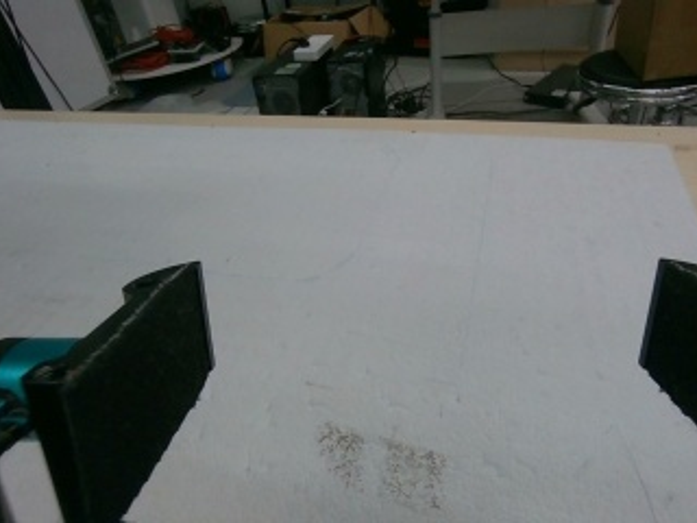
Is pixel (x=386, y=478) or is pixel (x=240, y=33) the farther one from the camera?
That's pixel (x=240, y=33).

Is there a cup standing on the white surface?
No, there is no cup on the white surface.

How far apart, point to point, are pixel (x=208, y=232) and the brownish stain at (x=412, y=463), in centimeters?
Estimated: 20.6 cm.

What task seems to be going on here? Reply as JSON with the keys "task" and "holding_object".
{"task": "no clear task yet; an open gripper is over an empty white surface", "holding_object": false}

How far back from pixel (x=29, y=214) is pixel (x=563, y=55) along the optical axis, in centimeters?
Looks like 186.6 cm.

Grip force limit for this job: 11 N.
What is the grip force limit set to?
11 N

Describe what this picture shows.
Two black gripper fingers are spread apart over a white tabletop with some brown speckles, with a cluttered room of boxes, cables and dark equipment behind it.

